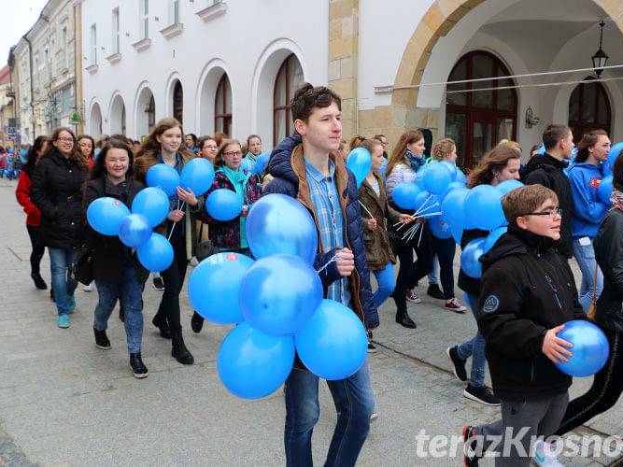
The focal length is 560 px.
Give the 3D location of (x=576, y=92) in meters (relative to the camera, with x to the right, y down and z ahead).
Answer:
(7.15, -3.79, 15.09)

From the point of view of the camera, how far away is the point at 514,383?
2.42m

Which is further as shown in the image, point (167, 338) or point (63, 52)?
point (63, 52)

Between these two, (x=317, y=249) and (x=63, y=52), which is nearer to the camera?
(x=317, y=249)

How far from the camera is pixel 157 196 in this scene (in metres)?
4.25

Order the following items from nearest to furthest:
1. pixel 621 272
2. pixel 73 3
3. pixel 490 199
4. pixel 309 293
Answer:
pixel 309 293 < pixel 621 272 < pixel 490 199 < pixel 73 3

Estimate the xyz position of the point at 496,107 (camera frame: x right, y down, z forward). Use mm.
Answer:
(4380, -2975, 13275)

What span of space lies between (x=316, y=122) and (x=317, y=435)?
190 centimetres

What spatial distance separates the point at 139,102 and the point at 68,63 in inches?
424

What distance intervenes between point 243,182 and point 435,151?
211 centimetres

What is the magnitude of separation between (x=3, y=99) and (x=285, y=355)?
86.0 metres

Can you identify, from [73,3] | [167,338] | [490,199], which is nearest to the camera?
[490,199]

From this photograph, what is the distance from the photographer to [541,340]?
2.28 meters

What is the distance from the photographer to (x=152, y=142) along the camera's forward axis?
4.74 metres

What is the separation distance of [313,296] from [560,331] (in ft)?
3.71

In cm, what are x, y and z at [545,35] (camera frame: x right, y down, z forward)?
(535, -452, 1282)

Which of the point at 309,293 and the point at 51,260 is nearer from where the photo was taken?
the point at 309,293

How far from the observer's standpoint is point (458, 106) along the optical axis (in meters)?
12.5

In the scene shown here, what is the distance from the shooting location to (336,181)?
2624mm

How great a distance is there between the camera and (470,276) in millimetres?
3607

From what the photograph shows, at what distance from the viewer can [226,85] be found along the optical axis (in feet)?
52.9

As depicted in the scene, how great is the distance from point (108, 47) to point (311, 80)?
14424 mm

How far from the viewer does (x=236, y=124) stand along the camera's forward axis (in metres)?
14.6
